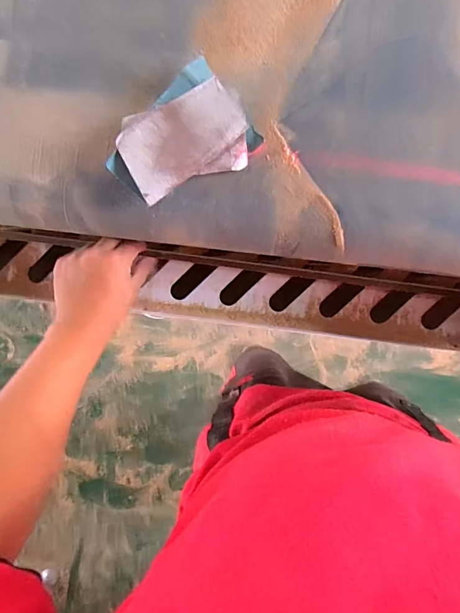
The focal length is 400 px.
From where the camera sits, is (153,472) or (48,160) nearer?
(48,160)

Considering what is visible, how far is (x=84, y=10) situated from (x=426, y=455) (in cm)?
50.4

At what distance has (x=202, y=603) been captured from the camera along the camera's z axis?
0.175 meters

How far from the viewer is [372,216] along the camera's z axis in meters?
0.369

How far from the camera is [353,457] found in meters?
0.287

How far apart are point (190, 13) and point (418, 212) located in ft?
0.934

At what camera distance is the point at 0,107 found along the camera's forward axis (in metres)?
0.391

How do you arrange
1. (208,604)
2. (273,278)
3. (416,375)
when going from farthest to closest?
(416,375) > (273,278) > (208,604)

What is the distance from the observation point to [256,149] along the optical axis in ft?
1.225

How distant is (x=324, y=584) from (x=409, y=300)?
40.4cm

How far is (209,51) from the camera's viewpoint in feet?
1.232

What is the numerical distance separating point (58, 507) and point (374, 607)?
4.856 ft

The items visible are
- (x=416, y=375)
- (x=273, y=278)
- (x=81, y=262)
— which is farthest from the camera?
(x=416, y=375)

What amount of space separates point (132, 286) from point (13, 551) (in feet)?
0.858

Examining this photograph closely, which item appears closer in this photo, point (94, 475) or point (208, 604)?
point (208, 604)

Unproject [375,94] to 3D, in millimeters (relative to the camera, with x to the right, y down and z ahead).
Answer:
(135, -197, 369)

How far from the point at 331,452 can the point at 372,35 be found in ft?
1.223

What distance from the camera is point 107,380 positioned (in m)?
1.354

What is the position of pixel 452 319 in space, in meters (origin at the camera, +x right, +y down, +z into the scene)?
(0.283, 0.017, 0.505)

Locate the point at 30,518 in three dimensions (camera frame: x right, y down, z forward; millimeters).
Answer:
(-166, 176, 329)

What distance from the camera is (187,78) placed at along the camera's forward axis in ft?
1.171

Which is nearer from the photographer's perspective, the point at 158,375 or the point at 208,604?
the point at 208,604

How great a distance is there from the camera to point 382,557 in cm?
19.3
